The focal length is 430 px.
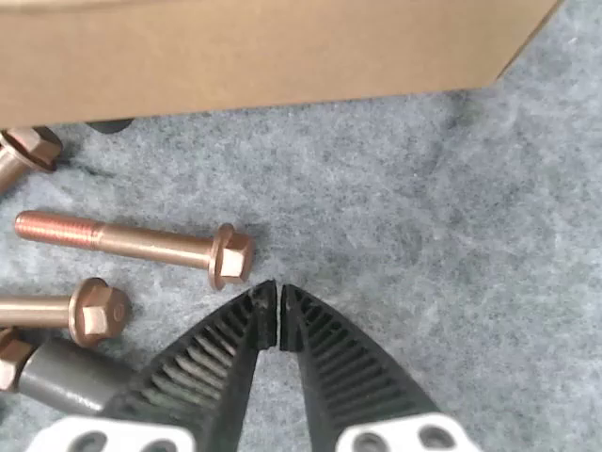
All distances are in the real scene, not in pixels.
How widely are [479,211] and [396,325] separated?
4.5cm

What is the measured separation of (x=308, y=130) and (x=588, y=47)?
0.10 m

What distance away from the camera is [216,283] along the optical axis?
127mm

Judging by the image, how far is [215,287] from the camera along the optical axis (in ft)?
0.42

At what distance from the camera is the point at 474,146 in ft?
0.45

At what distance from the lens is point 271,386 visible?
0.14 m

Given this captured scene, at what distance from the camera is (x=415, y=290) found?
13.4 cm

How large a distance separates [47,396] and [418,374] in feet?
0.36

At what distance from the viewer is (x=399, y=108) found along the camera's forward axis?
0.456 ft

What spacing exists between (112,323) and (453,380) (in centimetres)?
10.5

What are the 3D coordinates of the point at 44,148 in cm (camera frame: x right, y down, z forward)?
(-7.6, -2.2, 12.8)

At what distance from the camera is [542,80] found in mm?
138

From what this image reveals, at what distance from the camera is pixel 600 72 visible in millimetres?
138

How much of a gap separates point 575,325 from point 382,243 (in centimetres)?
6.4

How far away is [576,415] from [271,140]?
12.9cm

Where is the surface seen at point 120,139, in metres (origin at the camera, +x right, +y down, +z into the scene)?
(-0.058, -0.027, 0.141)

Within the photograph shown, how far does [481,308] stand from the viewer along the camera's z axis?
135 mm

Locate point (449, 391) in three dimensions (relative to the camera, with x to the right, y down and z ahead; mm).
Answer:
(47, 52, 132)
